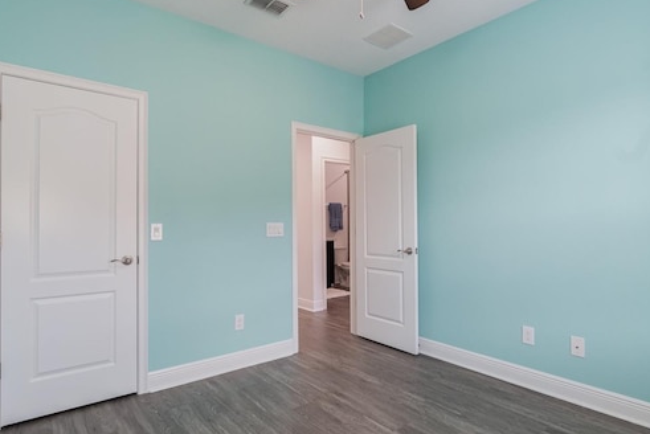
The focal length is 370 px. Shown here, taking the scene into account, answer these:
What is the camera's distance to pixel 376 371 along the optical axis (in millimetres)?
2987

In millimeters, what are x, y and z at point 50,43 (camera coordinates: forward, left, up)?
(2393, 1714, 1085)

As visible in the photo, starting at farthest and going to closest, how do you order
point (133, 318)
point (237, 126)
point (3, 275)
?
point (237, 126) > point (133, 318) > point (3, 275)

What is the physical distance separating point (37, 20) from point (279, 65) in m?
1.75

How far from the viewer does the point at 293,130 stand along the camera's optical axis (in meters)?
3.51

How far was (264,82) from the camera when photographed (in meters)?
3.34

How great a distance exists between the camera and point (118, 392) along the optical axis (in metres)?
2.53

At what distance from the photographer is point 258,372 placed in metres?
2.99

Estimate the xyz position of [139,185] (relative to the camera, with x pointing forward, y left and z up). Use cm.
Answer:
(267, 131, 22)

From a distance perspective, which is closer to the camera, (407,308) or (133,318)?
(133,318)

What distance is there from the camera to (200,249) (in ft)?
9.56

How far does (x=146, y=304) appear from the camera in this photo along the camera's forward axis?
2646 millimetres

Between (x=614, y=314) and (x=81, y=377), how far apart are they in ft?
11.3

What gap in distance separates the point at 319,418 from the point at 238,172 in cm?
198

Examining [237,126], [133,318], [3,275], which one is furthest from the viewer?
[237,126]

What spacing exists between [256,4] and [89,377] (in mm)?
2808

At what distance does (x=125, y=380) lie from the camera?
2.56 m

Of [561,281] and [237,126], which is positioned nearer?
[561,281]

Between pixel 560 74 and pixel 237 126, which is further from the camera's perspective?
pixel 237 126

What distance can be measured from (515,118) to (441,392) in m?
2.10

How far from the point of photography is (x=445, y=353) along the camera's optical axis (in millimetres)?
3225

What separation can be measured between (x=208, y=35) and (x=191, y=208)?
140 cm

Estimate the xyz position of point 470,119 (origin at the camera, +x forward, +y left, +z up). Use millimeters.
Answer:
(3123, -1219, 808)
